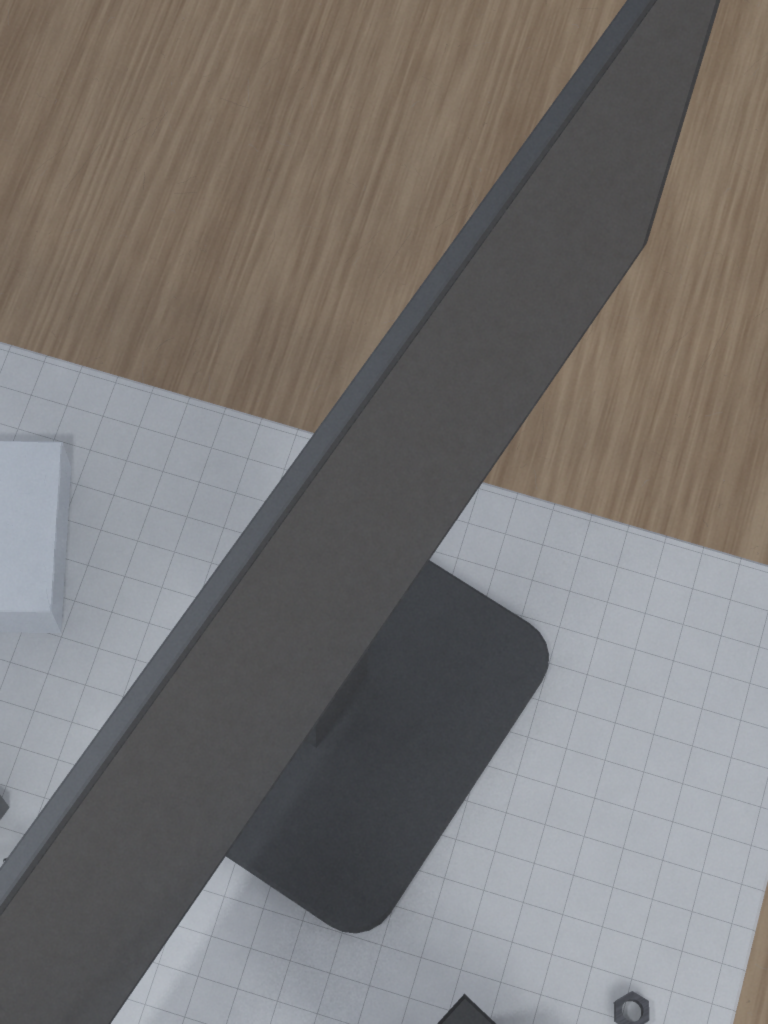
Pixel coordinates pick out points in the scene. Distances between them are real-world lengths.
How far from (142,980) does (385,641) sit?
24.7 cm

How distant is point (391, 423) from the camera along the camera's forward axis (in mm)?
867

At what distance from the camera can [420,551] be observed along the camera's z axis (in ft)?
3.702

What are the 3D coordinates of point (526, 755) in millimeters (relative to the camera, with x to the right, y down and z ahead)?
(86, 147, 1277)

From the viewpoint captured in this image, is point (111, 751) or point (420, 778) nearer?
point (111, 751)

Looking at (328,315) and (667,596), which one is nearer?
(667,596)

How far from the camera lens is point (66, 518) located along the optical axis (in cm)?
131.3

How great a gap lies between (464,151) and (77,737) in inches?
40.28

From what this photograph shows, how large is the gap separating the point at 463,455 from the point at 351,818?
0.918 ft

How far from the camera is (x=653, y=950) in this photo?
124.0 cm

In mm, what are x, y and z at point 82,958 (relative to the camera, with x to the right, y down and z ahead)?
(-131, 194, 919)

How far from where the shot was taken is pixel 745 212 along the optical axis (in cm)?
211.1

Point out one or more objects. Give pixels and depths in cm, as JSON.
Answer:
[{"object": "nut", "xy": [636, 999], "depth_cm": 122.0}]

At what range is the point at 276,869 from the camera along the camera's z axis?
1.241 meters

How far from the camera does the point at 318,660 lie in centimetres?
103.3

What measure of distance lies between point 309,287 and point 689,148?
41.3 centimetres

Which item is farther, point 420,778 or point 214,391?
point 214,391

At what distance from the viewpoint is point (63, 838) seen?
758 mm
